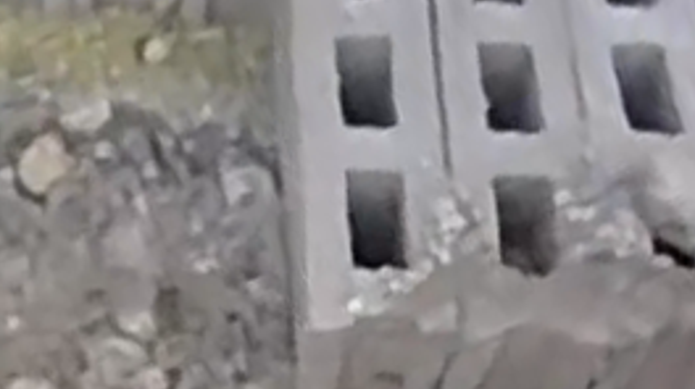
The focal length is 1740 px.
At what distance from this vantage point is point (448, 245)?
3.891 ft

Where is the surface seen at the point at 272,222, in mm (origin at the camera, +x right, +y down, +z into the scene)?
(-60, 22, 1382)

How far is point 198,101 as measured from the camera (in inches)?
58.71

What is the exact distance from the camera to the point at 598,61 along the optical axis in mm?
1304

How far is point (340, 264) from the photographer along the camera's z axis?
3.819 ft

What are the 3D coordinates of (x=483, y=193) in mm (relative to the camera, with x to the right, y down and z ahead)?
(93, -1, 1215)

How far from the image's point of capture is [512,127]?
125.3 cm

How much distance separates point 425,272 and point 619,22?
28.6cm

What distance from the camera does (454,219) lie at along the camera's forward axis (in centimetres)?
119.9

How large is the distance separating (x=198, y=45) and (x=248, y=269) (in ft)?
0.933

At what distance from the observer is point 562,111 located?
1271 mm

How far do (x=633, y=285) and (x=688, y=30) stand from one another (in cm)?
25.3

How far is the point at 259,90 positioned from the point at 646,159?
39.7 centimetres

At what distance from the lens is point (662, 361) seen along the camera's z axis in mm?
1193

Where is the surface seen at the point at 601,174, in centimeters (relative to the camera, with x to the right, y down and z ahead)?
(17.5, -1.3, 123.4)

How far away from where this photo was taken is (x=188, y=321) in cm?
127.9

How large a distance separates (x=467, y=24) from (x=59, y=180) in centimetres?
35.0
